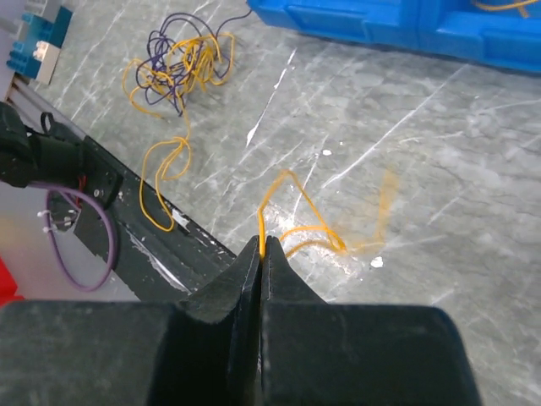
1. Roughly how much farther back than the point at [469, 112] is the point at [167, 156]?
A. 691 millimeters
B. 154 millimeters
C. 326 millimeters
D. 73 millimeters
B.
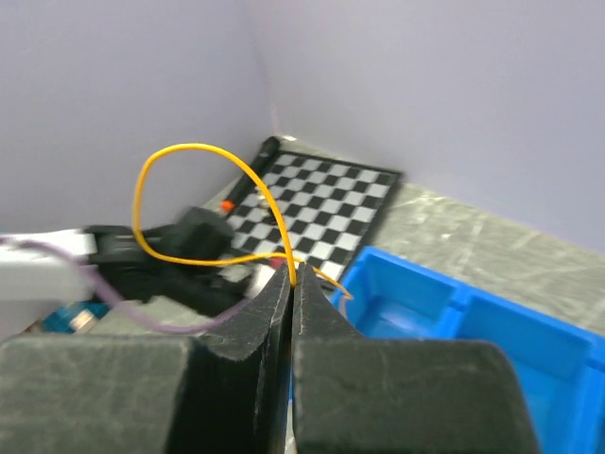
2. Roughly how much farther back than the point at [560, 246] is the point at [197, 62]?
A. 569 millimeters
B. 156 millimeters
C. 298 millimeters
B.
